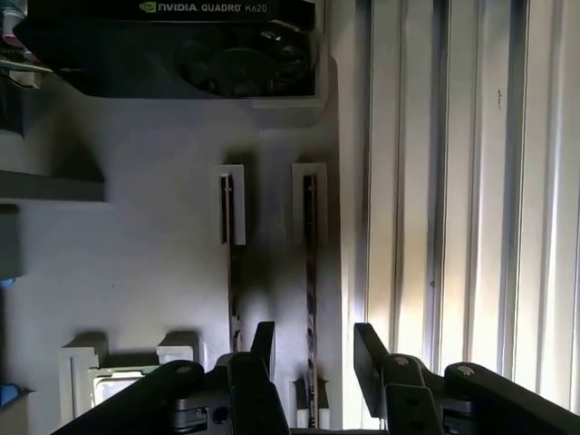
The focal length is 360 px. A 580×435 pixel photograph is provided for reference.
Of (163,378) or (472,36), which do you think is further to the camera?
(472,36)

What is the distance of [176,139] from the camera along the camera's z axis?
17.4 centimetres

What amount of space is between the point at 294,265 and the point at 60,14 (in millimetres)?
131

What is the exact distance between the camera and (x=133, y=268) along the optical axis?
0.178 m

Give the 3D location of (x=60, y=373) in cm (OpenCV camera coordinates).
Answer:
(-11.1, 7.3, 17.1)

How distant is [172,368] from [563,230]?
0.659 ft

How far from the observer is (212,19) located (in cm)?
10.3

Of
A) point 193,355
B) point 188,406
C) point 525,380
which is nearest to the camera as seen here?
point 188,406

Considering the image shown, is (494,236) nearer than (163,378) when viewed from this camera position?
No

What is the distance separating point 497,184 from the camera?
0.185 meters

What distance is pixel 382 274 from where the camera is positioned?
18.6 cm

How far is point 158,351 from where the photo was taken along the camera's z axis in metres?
0.171

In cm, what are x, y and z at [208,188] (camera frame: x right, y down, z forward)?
(-4.0, -1.6, 17.6)

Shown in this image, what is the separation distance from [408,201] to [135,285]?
0.474 feet

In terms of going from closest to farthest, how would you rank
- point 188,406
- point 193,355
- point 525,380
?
point 188,406 → point 193,355 → point 525,380

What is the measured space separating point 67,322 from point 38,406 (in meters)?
0.047

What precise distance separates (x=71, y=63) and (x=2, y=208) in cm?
9.0

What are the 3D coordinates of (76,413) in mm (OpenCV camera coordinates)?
(-104, 94, 173)

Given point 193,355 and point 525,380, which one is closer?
point 193,355

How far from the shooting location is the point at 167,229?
0.580 feet

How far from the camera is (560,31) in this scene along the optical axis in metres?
0.182

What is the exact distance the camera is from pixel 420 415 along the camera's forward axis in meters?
0.080

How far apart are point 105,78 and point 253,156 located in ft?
0.229
